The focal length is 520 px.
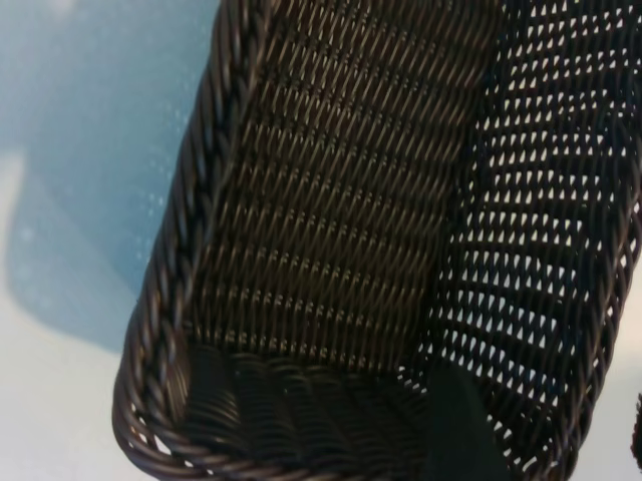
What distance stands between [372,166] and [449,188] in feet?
0.141

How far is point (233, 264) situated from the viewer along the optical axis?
0.708 ft

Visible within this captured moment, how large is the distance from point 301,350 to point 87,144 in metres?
0.123

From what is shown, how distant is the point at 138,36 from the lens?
0.684ft

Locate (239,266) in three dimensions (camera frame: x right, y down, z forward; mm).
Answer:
(-37, 16, 217)

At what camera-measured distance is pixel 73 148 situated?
20.3cm

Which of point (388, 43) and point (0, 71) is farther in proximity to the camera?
point (388, 43)

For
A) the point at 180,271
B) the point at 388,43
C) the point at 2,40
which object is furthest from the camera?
the point at 388,43

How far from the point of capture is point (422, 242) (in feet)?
0.818

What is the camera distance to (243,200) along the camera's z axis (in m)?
0.215

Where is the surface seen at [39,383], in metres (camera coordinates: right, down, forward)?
(-0.114, 0.062, 0.207)

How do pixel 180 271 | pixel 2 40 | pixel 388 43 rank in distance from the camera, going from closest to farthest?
pixel 180 271
pixel 2 40
pixel 388 43

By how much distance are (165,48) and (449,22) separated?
129 mm

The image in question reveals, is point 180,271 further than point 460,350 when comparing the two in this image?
No

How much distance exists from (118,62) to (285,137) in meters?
0.071

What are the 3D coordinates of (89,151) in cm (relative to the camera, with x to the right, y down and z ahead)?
(-9.4, -3.0, 20.6)

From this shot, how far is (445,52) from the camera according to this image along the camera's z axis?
0.798 ft

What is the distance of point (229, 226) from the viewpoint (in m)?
0.214

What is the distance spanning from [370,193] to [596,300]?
0.328 ft

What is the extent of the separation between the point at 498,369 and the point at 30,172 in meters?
0.199

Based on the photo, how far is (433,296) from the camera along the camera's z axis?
0.252 metres

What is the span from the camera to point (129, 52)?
208 mm

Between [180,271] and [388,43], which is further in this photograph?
[388,43]
